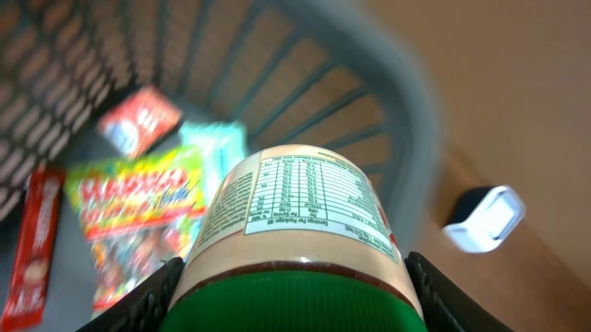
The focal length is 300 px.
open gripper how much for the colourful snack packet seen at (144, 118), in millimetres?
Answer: Around 79mm.
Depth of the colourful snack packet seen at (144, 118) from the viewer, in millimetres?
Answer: Around 346mm.
